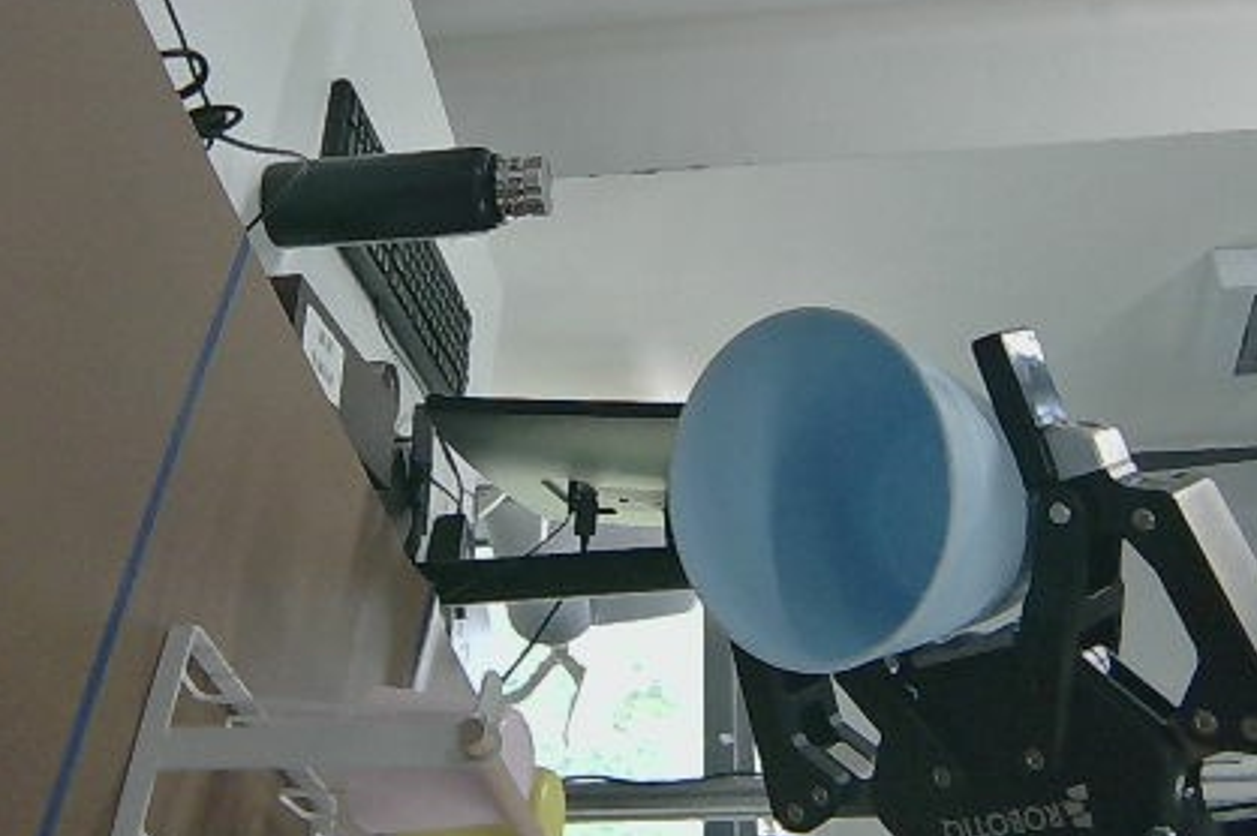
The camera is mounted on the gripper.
Seen in the photo, is the light blue cup positioned left or right of the black bottle? -> Right.
camera-relative depth of the black bottle versus the light blue cup: closer or farther? -> Farther.
For grasp planning: is the width of the black bottle less than 0.03 m? -> No.
Please state whether the keyboard at pixel (x=407, y=278) is down or up from the light blue cup in the image frame. -> Up.
For the light blue cup to end up at the keyboard at pixel (x=407, y=278), does it shift right or left? -> Left.
